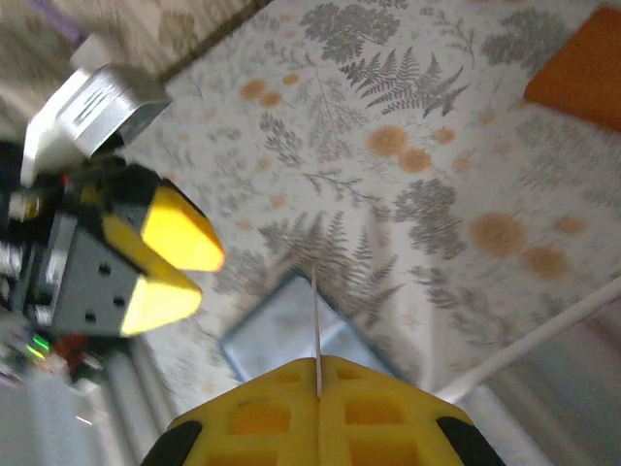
A straight line from the holder at pixel (281, 334) to the spot at pixel (238, 38) would be 47 centimeters long.
A straight line from the spot at pixel (41, 206) to the spot at pixel (45, 442) would be 31 centimeters long.
A straight line from the spot at pixel (512, 308) to the spot at pixel (575, 365) would be 8 centimeters long.
A straight line from the spot at pixel (477, 388) to the spot at pixel (476, 274) would be 10 centimeters long.
